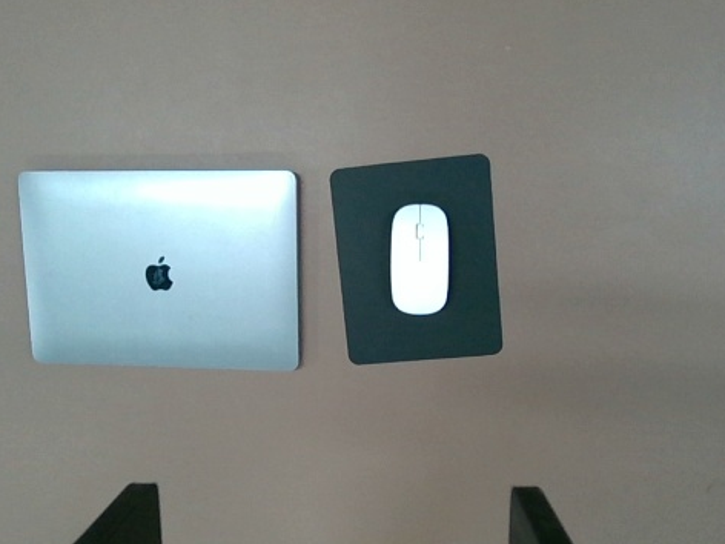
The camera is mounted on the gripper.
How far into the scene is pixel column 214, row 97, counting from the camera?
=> roughly 62.2 cm
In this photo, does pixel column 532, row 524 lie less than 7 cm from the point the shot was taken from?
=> no
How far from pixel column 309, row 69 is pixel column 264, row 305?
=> roughly 24.6 cm
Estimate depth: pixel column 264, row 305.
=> roughly 63.2 cm
